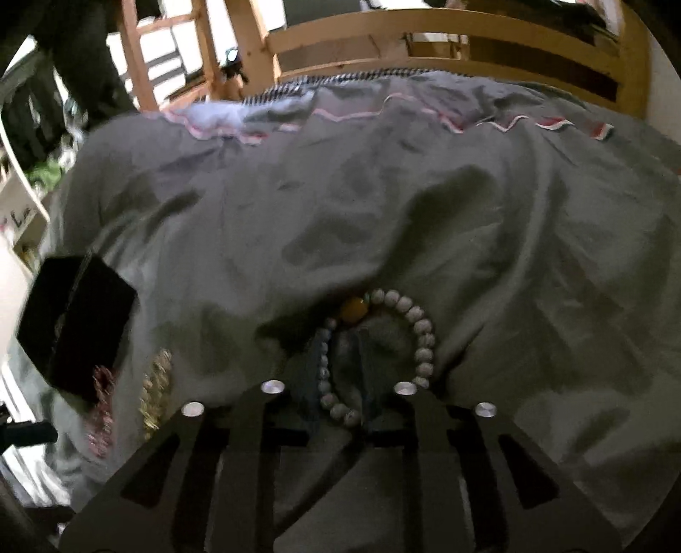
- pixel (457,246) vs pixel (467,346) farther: pixel (457,246)
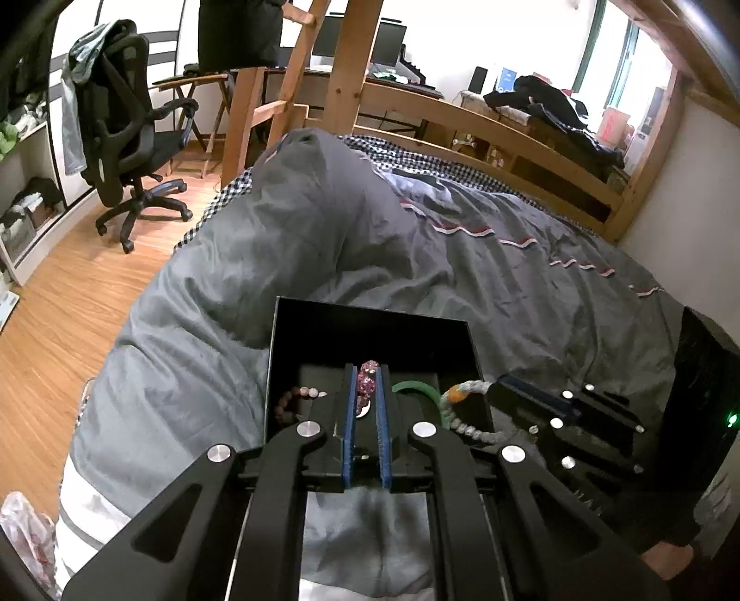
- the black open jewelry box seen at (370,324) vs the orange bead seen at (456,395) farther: the black open jewelry box
